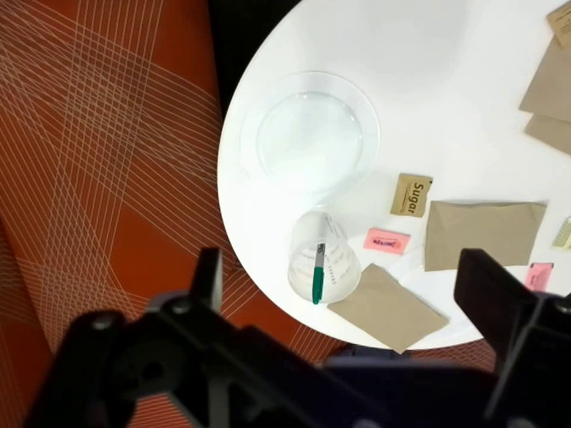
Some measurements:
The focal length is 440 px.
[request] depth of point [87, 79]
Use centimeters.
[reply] roughly 79.8 cm
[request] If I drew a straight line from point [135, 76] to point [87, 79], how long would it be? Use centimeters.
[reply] roughly 9.3 cm
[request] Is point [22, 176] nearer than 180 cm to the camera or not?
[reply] yes
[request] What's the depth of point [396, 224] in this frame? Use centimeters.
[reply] roughly 65.1 cm
